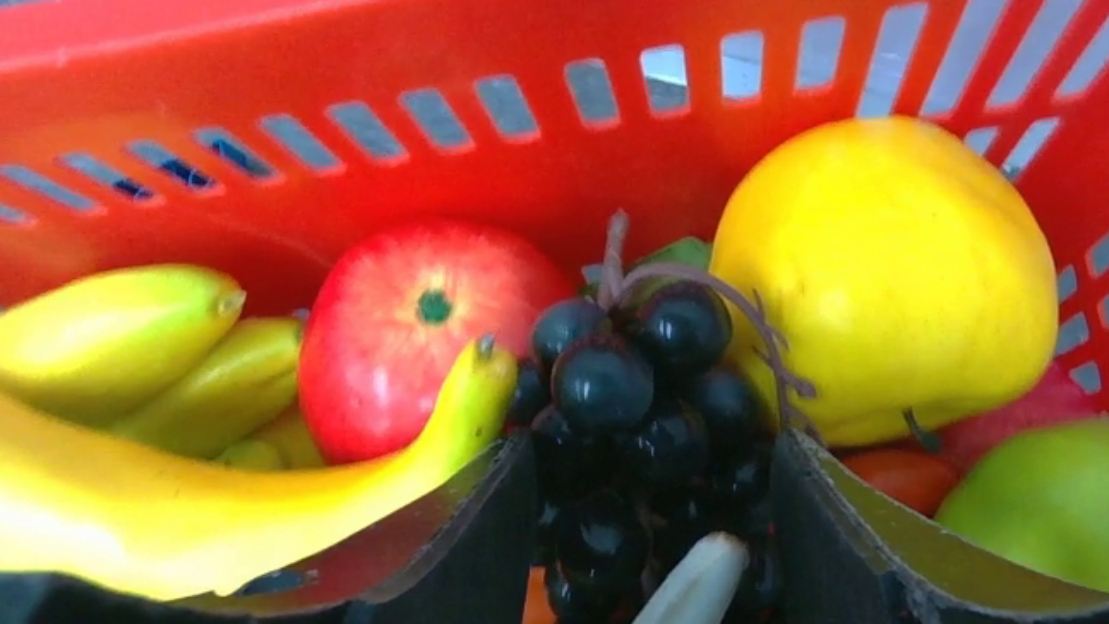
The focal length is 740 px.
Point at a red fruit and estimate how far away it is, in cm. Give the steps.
Pixel: (444, 282)
Opposite edges: (300, 404), (523, 240)
Span in pixels = sqrt((523 - 300)^2 + (404 - 240)^2) = 277 px
Actual span ≈ 6.7 cm
Depth = focal length * actual span / span in pixels = 740 * 6.7 / 277 = 17.9 cm
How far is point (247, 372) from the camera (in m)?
0.199
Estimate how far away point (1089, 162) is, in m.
0.189
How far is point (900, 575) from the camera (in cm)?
7.5
